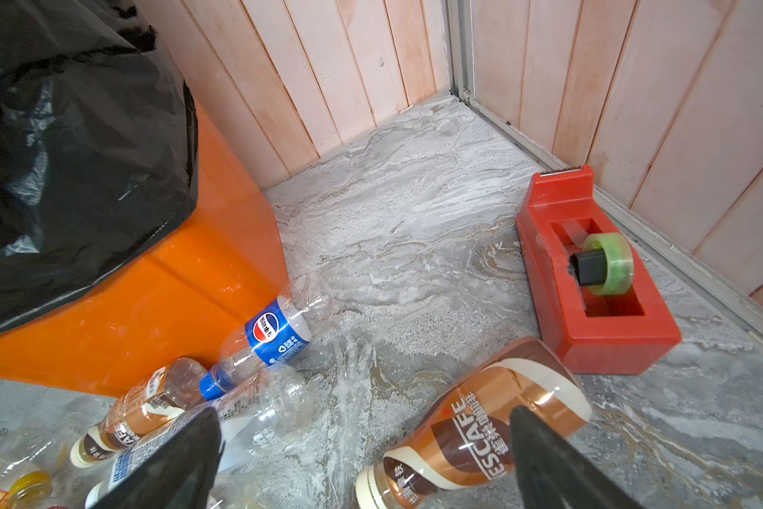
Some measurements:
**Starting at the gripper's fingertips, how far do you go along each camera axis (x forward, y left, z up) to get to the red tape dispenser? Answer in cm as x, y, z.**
(10.4, -16.0, 3.6)

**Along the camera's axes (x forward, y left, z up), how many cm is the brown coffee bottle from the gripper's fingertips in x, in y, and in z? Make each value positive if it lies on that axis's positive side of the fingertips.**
(8.5, -7.8, -5.0)

